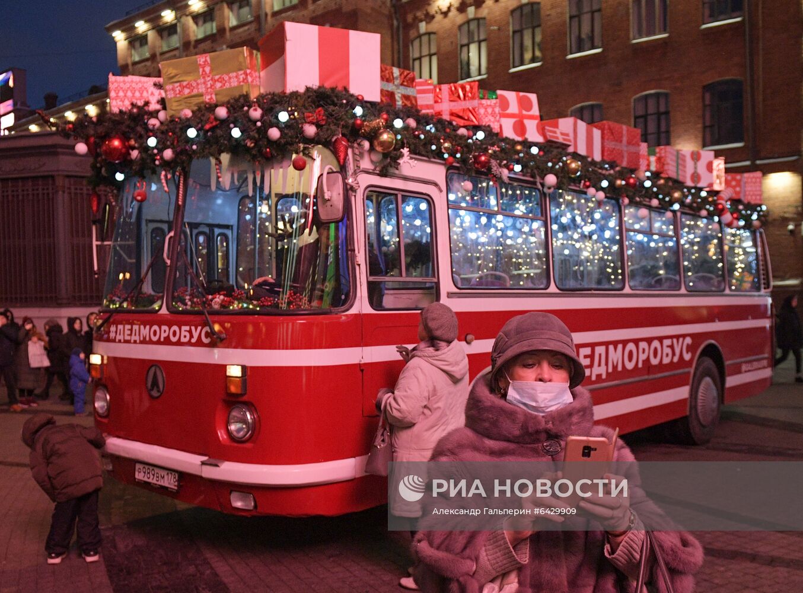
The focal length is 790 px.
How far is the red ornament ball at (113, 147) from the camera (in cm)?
624.6
